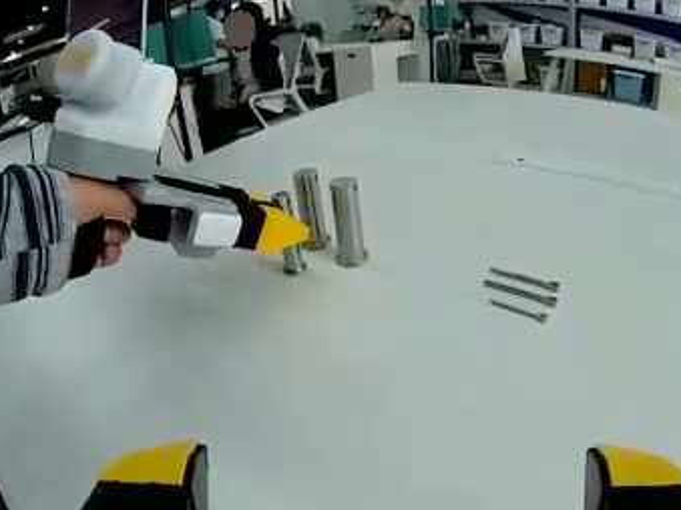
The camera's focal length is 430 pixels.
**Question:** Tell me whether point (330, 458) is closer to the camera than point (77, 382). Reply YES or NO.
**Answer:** YES.

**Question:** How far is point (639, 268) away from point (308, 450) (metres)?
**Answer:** Approx. 0.273 m.

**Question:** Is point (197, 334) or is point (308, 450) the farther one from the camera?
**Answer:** Point (197, 334).

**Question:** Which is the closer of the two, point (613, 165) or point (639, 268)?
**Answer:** Point (639, 268).

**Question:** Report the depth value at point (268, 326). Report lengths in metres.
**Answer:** Approx. 0.270 m.

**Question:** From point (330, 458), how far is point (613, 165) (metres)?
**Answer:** Approx. 0.499 m.

